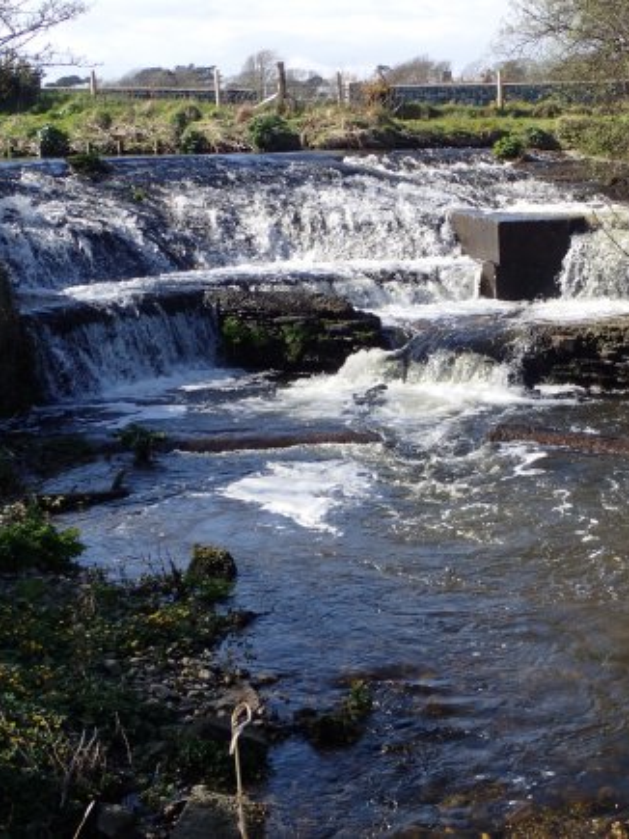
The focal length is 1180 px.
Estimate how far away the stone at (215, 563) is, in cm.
833.6
